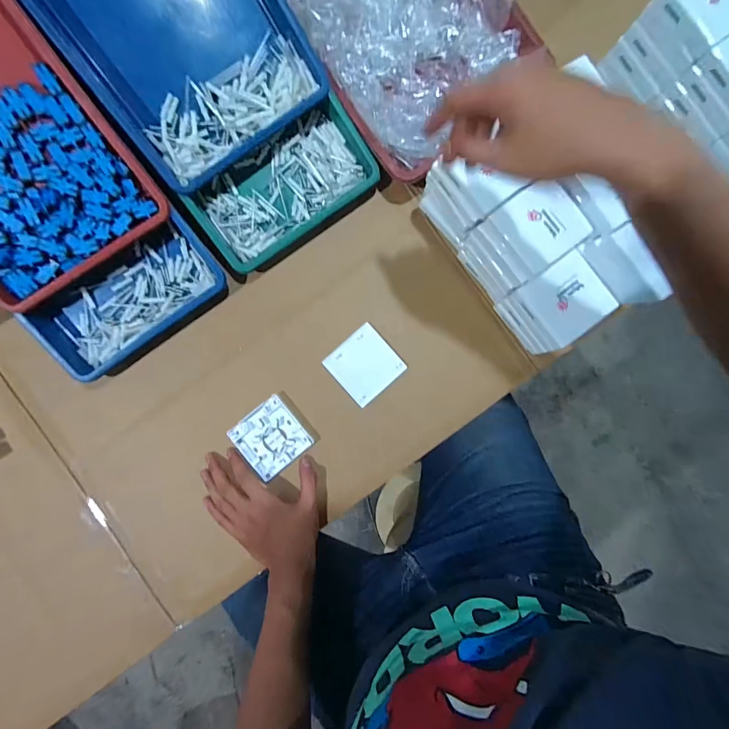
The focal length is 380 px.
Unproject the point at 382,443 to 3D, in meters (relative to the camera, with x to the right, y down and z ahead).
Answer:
(0.029, 0.127, 0.618)

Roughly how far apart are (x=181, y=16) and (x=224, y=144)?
0.139 metres

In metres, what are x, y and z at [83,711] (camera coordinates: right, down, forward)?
(-0.875, 1.080, 1.196)

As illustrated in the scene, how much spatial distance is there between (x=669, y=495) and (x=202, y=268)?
61.80 inches

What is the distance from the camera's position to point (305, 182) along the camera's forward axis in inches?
20.81

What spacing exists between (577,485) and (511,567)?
1.079m

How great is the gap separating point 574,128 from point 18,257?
591mm

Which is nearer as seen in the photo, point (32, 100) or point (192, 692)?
point (32, 100)

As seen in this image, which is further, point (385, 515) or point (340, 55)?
point (385, 515)

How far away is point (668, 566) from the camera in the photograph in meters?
1.279

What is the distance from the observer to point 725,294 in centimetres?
27.5

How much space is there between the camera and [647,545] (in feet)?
4.287

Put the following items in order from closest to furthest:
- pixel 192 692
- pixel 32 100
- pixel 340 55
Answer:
pixel 32 100
pixel 340 55
pixel 192 692

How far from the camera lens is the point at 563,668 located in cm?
23.8

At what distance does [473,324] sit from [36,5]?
2.016 ft

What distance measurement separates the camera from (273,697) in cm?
40.7

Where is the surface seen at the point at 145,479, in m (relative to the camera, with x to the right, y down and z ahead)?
(-0.313, 0.164, 0.548)

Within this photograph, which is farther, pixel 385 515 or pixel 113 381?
pixel 385 515

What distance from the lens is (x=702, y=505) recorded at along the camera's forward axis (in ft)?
4.106

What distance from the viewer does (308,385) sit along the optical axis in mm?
610

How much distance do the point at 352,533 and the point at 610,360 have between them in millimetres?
1029

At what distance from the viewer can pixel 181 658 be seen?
1.262 m

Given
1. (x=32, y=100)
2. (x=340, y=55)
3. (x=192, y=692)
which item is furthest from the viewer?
(x=192, y=692)
